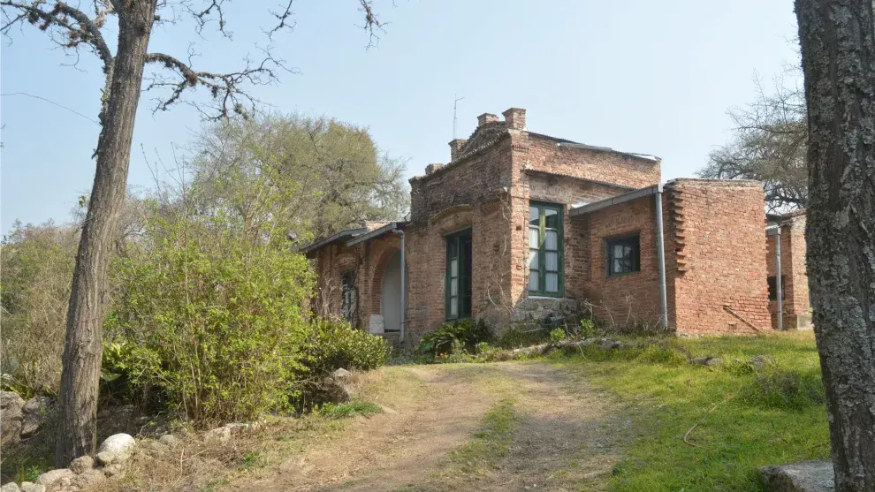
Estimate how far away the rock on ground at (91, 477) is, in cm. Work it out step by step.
Edges: (75, 484), (103, 473)
Physical size ≈ 29.9 cm
Apparent size = √((103 - 75)² + (484 - 473)²) = 30 px
Focal length ≈ 720 px
Distance from the camera = focal length · physical size / apparent size = 720 · 29.9 / 30 = 717.6 cm
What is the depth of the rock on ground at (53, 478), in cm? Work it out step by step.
Edges: (37, 483), (74, 473)
Physical size ≈ 37.5 cm
Apparent size = √((74 - 37)² + (483 - 473)²) = 38 px
Distance from the camera = focal length · physical size / apparent size = 720 · 37.5 / 38 = 710.5 cm
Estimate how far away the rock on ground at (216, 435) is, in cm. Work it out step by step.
Edges: (203, 439), (231, 432)
Physical size ≈ 31.0 cm
Apparent size = √((231 - 203)² + (439 - 432)²) = 29 px
Distance from the camera = focal length · physical size / apparent size = 720 · 31.0 / 29 = 769.7 cm
